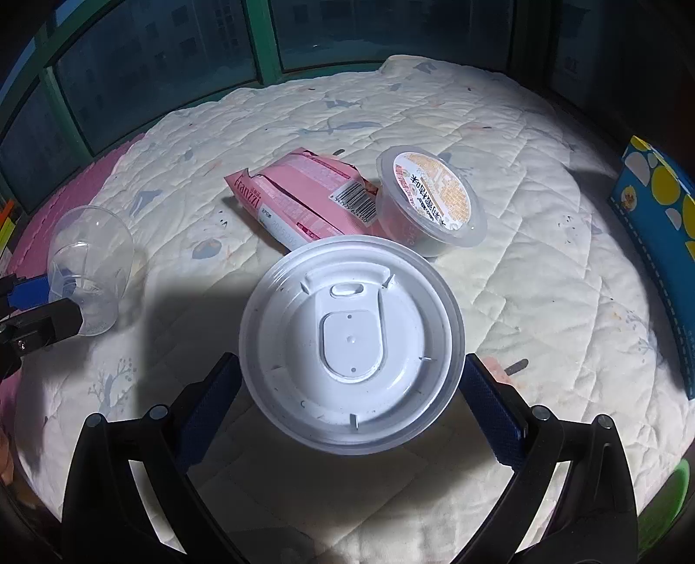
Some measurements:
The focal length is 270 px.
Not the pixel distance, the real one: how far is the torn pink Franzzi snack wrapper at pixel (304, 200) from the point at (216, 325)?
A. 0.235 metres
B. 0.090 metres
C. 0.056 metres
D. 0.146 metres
B
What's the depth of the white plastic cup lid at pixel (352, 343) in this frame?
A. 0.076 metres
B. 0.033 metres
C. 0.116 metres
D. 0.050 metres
C
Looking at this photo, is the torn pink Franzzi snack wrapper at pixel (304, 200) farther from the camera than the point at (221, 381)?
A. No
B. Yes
B
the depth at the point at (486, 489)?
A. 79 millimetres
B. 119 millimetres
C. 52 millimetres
A
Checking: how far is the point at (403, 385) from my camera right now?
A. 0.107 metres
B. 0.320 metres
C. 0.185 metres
A
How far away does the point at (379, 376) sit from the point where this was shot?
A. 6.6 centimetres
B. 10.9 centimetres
B
